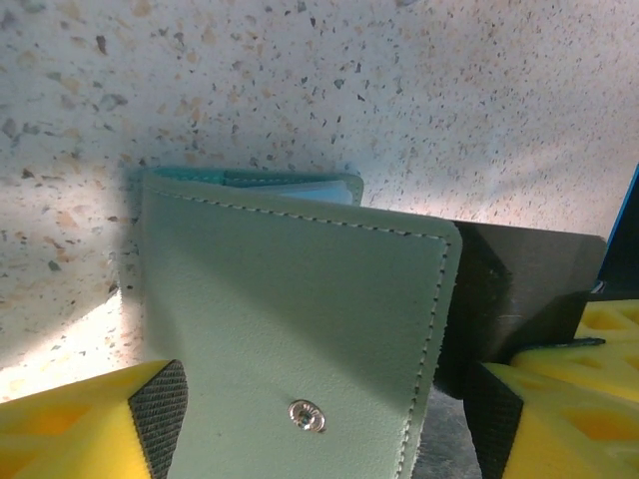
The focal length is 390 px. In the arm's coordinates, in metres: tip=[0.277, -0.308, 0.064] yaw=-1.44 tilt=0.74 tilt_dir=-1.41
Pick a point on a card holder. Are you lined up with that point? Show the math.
Card holder: at (301, 309)
Where the gripper would land if lowered vertically: (324, 381)
Offset right in the picture ≈ -0.002 m
Offset up in the picture ≈ 0.019 m
Picture right, in the arm's axes = (cos(yaw), sin(yaw)) = (cos(-1.44), sin(-1.44)) = (0.130, -0.991)
Picture up, in the arm's axes = (-sin(yaw), cos(yaw)) = (0.991, 0.130)
Move = offset right × picture right + offset up × picture up = -0.002 × (0.130, -0.991) + 0.019 × (0.991, 0.130) = (0.019, 0.004) m
New position = tip + move = (0.277, -0.308) + (0.019, 0.004) = (0.296, -0.304) m
Distance to move = √(0.019² + 0.004²) = 0.019 m
Lined up (within 0.02 m)? 0.019 < 0.02, so yes
